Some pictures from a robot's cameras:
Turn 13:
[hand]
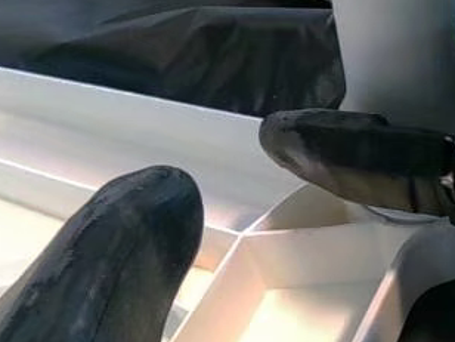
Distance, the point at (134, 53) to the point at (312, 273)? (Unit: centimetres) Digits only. 17.4
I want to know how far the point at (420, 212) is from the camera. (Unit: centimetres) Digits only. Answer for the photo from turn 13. 14.3
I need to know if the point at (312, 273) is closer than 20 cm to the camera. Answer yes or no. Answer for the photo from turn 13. yes
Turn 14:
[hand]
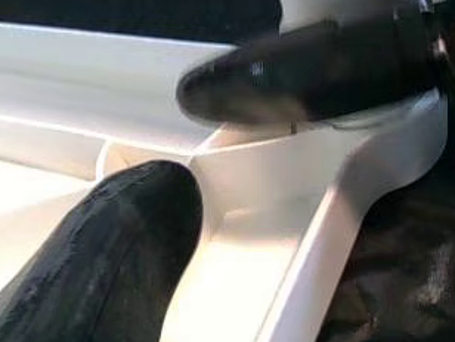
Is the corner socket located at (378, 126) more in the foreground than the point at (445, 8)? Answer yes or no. no
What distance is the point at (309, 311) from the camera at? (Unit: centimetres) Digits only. 15.2
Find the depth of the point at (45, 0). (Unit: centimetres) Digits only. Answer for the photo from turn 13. 40.0
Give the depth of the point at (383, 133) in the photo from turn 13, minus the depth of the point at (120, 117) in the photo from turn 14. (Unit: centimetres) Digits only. -10.0
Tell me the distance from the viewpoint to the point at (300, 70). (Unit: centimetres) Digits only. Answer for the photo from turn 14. 15.1
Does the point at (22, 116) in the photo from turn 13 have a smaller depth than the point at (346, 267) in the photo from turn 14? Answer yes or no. no
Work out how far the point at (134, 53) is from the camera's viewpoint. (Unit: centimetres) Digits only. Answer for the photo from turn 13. 30.7
